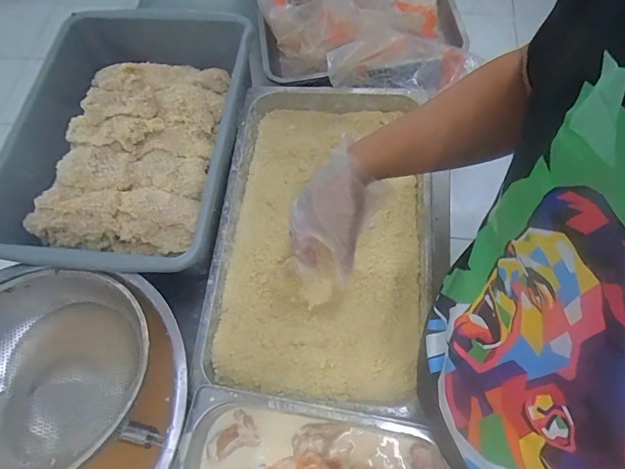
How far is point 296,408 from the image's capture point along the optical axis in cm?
47.9

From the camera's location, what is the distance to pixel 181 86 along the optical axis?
68.1 cm

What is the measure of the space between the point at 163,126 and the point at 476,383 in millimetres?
574

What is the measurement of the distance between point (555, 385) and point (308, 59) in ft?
2.30

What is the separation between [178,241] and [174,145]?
157 millimetres

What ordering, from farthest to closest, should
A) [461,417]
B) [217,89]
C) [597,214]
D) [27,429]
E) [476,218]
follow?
[217,89]
[476,218]
[27,429]
[461,417]
[597,214]

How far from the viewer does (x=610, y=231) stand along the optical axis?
18.8 centimetres

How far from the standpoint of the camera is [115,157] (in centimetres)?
62.8

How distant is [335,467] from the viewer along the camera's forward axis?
0.48 meters

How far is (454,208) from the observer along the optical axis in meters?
0.65

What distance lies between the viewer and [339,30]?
2.353ft

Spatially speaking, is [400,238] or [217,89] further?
[217,89]

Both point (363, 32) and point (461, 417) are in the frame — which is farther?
point (363, 32)

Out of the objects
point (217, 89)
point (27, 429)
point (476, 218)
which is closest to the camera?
point (27, 429)

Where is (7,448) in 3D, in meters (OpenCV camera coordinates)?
(-0.365, 0.257, 0.495)

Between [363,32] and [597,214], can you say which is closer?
[597,214]

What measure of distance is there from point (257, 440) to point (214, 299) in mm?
194

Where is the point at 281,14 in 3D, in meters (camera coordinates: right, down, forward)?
(-0.054, -0.395, 0.724)

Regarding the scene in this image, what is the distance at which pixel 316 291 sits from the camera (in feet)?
1.85

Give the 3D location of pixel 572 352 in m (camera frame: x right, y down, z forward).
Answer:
(0.146, 0.066, 0.219)

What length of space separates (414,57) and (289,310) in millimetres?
509

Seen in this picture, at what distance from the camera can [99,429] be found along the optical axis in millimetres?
516

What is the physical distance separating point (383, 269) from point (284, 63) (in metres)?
0.46
